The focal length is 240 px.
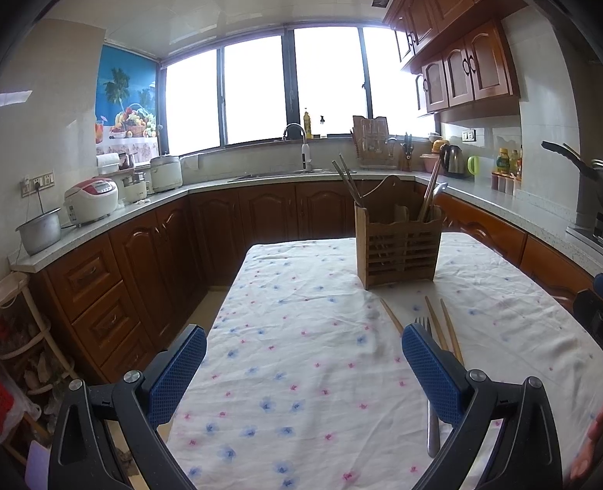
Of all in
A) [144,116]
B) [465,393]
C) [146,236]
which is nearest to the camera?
[465,393]

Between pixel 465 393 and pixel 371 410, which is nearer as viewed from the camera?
pixel 465 393

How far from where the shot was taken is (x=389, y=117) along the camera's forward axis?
5.196ft

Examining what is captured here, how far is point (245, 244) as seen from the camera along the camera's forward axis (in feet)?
4.895

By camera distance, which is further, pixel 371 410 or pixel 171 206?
pixel 171 206

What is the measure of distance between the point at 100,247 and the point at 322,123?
1.616 metres

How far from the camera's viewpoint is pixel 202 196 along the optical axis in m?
1.448

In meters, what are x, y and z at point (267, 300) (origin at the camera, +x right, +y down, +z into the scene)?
(-0.060, 0.098, 0.423)

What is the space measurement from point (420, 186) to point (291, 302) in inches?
40.66

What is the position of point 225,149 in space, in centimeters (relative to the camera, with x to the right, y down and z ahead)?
(-60.9, -78.0, 182.0)

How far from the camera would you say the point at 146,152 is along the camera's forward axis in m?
1.448

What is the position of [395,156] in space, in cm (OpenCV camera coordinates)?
(67.7, -64.5, 160.3)

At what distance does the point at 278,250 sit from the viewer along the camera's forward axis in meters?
0.651

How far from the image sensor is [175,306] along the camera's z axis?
1.301 m

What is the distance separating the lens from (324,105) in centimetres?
164.1

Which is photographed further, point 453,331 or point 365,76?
point 365,76

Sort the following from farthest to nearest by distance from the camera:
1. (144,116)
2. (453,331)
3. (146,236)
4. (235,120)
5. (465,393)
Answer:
(235,120) → (144,116) → (146,236) → (453,331) → (465,393)

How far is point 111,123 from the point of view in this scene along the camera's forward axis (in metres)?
1.087

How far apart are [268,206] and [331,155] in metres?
0.660

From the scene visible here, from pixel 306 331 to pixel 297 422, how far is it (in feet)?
0.467

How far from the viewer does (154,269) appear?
1140mm

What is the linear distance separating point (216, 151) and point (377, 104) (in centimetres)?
131.6

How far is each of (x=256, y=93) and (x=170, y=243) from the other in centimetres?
135.6
